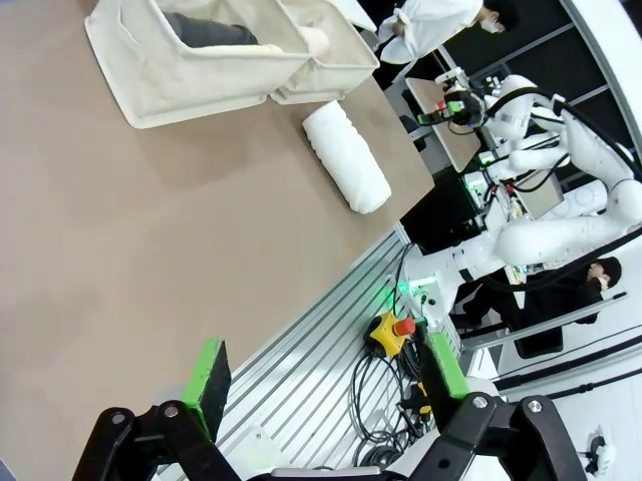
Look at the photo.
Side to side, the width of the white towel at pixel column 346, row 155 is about 8.8 centimetres.
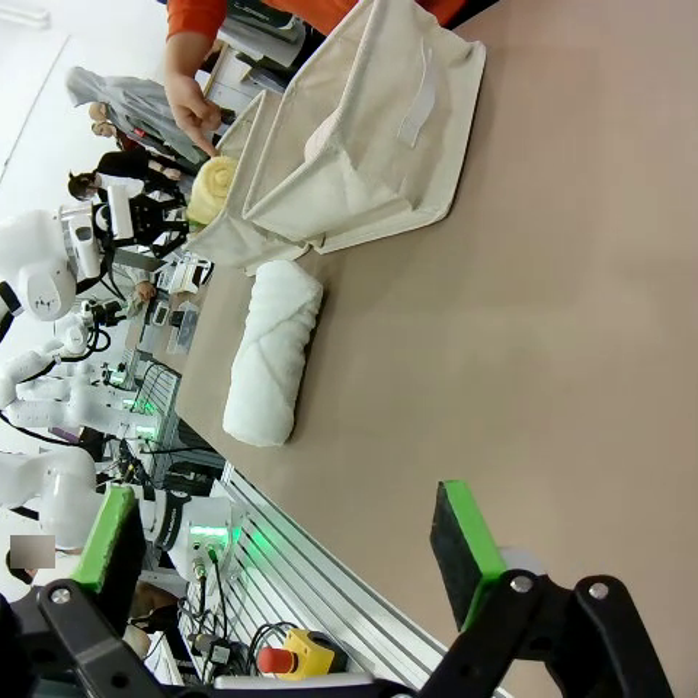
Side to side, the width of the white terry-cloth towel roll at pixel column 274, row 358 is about 7.9 centimetres.
